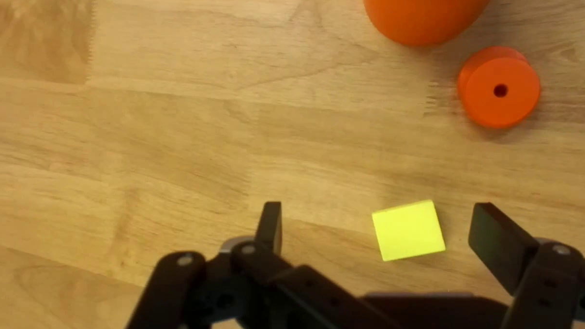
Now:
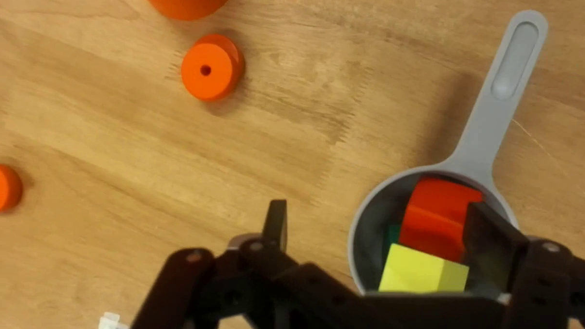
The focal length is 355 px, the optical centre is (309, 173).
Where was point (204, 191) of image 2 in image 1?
hidden
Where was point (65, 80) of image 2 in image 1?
[305, 145]
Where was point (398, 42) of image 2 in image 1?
out of view
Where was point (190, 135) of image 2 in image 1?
[472, 174]
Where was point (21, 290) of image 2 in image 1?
out of view
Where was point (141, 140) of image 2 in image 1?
[408, 192]
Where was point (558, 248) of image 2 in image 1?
on the gripper
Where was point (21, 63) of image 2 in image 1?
[254, 139]
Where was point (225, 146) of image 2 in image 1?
[523, 177]
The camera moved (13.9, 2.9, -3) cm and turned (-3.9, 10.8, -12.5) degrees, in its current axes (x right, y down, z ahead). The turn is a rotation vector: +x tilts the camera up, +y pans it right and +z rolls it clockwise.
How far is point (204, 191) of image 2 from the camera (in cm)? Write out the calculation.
Same point in image 1: hidden, so can't triangulate
Depth by eye ~ 25.4 cm
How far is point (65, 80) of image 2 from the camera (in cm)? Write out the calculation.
Same point in image 1: (305, 145)
Lens distortion: small
Without the rotation = (305, 145) rotated by (3.9, -10.8, 12.5) degrees = (246, 112)
Shift in x = 246 - 65 = 181 px
Pixels from centre = 246 - 309 = -63 px
Depth = (focal length * move right - pixels from centre * move ahead) / shift = (355 * 13.9 - (-63) * (-3)) / 181 = (4934.5 - 189) / 181 = 4745.5 / 181 = 26.2 cm
